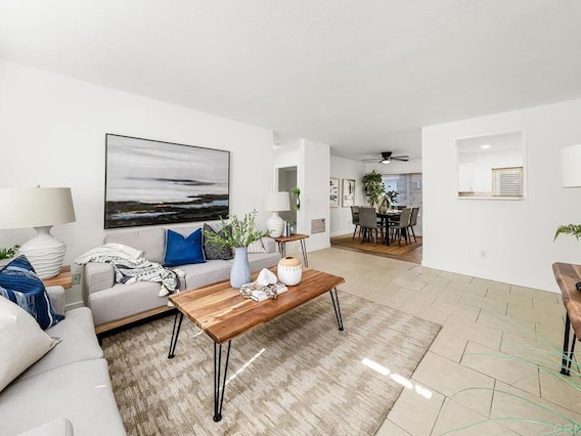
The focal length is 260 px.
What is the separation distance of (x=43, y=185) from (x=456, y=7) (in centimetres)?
371

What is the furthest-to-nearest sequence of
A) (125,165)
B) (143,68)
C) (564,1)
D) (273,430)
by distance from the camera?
1. (125,165)
2. (143,68)
3. (564,1)
4. (273,430)

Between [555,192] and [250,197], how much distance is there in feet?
13.3

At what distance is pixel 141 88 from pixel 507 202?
4.95 metres

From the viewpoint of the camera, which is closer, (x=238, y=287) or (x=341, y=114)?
(x=238, y=287)

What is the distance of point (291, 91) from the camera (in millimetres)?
2967

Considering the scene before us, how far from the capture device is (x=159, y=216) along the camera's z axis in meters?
3.14

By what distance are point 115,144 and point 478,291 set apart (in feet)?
15.4

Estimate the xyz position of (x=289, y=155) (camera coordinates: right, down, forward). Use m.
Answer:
(-0.03, -1.51, 6.18)

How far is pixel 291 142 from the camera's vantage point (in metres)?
5.55

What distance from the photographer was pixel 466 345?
7.24 ft

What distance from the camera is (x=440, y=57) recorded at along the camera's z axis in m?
2.33

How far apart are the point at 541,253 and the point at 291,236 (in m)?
3.32

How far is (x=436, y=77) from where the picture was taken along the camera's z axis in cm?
268

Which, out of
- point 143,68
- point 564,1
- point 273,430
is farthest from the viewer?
point 143,68

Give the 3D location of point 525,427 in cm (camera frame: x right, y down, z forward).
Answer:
(125, 112, 147)

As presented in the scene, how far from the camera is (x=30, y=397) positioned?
3.27 feet

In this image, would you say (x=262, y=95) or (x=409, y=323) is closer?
(x=409, y=323)

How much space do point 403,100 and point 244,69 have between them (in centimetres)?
200

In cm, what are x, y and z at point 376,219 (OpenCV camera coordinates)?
(210, 3, 651)

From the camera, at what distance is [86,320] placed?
1609 millimetres

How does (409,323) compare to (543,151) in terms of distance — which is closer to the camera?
(409,323)

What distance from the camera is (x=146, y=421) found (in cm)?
139
